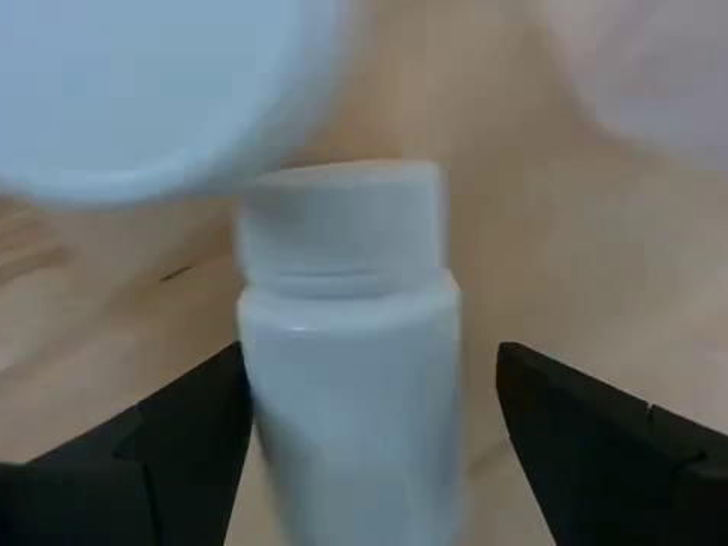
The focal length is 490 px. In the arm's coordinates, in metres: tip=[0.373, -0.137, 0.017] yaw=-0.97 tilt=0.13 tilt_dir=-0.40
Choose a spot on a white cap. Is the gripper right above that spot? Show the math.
White cap: at (340, 222)
Spot straight below the gripper: (378, 364)
Error right in the image ≈ -0.011 m
Error up in the image ≈ 0.035 m
Image right, in the arm's axes = (cos(yaw), sin(yaw)) = (cos(-0.97), sin(-0.97)) = (0.565, -0.825)
Image up, in the arm's axes = (-sin(yaw), cos(yaw)) = (0.825, 0.565)
Move = error right * image right + error up * image up = -0.011 * (0.565, -0.825) + 0.035 * (0.825, 0.565) = (0.023, 0.029) m
New position = tip + move = (0.373, -0.137) + (0.023, 0.029) = (0.396, -0.108) m
Distance to move = sqrt(0.023^2 + 0.029^2) = 0.037 m
Lined up (within 0.02 m)? 0.037 >= 0.02, so no
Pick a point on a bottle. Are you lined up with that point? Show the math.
Bottle: at (351, 298)
Spot straight below the gripper: (378, 364)
Error right in the image ≈ -0.010 m
Error up in the image ≈ 0.023 m
Image right, in the arm's axes = (cos(yaw), sin(yaw)) = (cos(-0.97), sin(-0.97)) = (0.565, -0.825)
Image up, in the arm's axes = (-sin(yaw), cos(yaw)) = (0.825, 0.565)
Move = error right * image right + error up * image up = -0.010 * (0.565, -0.825) + 0.023 * (0.825, 0.565) = (0.013, 0.021) m
New position = tip + move = (0.373, -0.137) + (0.013, 0.021) = (0.386, -0.116) m
Distance to move = sqrt(0.013^2 + 0.021^2) = 0.025 m
Lined up (within 0.02 m)? 0.025 >= 0.02, so no
